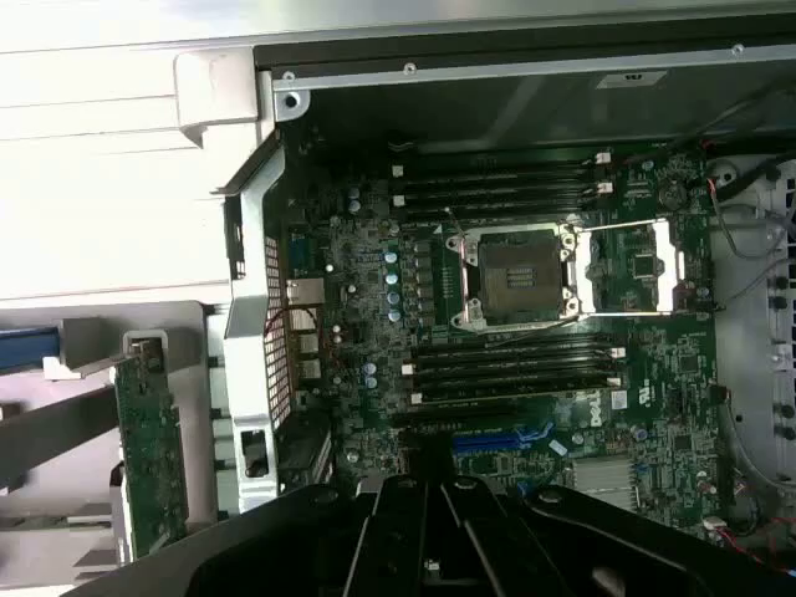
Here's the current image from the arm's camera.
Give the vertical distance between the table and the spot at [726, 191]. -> Around 0.0 inches.
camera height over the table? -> Around 14.5 inches.
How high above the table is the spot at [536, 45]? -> Around 6.6 inches.
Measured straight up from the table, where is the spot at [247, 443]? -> Around 6.4 inches.
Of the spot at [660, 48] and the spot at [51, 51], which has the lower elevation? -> The spot at [51, 51].
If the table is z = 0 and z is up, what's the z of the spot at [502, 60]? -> Around 6.5 inches.
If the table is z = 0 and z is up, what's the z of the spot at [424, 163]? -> Around 0.8 inches.
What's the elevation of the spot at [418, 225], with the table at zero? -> Around 0.7 inches.
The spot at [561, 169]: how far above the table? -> Around 0.8 inches.
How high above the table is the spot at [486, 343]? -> Around 0.6 inches.
